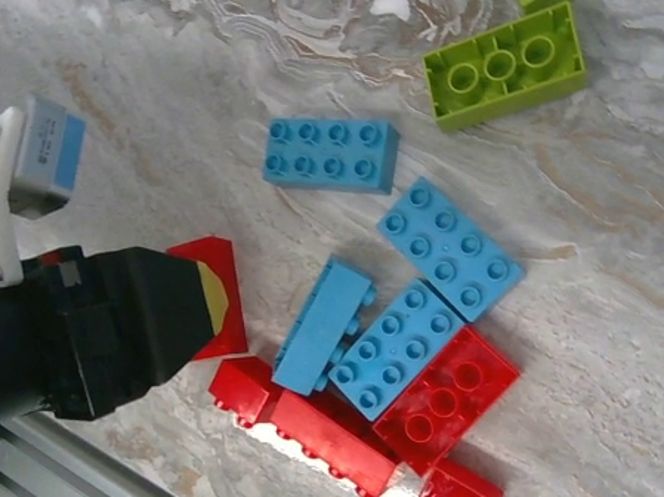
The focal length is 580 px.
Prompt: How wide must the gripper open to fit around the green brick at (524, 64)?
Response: approximately 3.6 cm

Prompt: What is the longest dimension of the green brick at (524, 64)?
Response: approximately 6.3 cm

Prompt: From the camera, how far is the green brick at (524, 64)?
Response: approximately 24.8 cm

